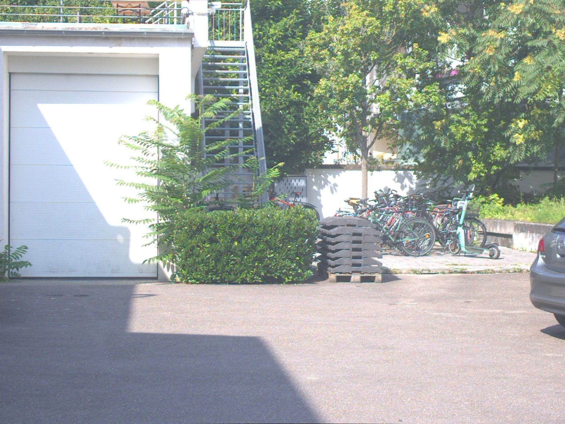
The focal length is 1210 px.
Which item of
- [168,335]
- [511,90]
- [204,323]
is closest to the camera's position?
[168,335]

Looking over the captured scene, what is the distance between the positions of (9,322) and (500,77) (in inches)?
630

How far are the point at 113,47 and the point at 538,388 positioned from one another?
11836 millimetres

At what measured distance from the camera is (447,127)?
2735cm

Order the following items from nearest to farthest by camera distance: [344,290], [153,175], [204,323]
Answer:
1. [204,323]
2. [344,290]
3. [153,175]

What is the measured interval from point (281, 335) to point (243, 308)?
2.56 metres

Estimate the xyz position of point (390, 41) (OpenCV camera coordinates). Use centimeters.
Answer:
(251, -395, 2810)

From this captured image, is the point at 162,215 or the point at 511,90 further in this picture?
the point at 511,90

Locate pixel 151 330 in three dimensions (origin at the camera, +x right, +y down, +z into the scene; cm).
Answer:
(-130, 117, 1201)

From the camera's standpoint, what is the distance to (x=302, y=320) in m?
13.1

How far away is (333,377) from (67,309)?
5328 mm

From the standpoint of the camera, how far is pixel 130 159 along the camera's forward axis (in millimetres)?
20093

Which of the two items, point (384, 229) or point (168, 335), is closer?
point (168, 335)

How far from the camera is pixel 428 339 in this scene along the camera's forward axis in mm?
11701

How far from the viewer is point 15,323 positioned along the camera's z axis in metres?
12.4

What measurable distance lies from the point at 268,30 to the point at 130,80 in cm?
1112

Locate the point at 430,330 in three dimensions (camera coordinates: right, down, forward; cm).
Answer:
(153, 121, 1248)

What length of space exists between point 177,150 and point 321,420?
11.9 metres

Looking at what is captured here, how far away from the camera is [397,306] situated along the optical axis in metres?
15.2

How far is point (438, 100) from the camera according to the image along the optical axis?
2982 centimetres

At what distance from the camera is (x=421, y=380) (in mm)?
9352

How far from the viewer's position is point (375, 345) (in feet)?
36.3

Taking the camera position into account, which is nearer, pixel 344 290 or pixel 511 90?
pixel 344 290
